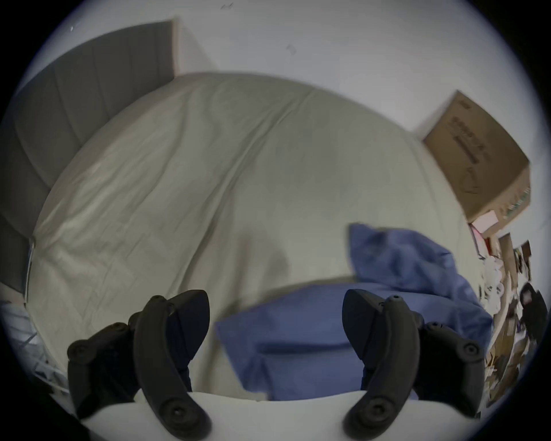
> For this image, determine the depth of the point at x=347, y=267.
The point at x=347, y=267 sits about 9.1 inches away.
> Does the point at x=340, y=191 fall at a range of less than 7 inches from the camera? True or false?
false
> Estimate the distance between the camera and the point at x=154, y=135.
Its depth is about 12.2 inches.
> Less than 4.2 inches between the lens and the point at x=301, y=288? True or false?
false
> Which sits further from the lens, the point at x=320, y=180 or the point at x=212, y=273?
The point at x=320, y=180 is further away.
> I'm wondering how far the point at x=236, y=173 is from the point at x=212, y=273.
It comes to 7.1 inches.
